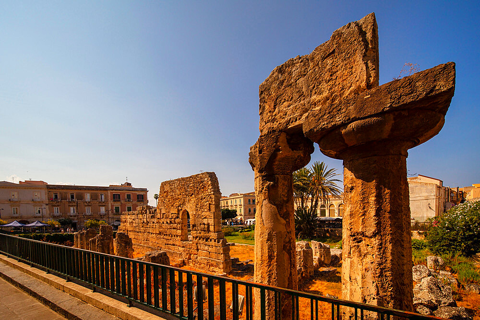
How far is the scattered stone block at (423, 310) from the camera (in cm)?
498.8
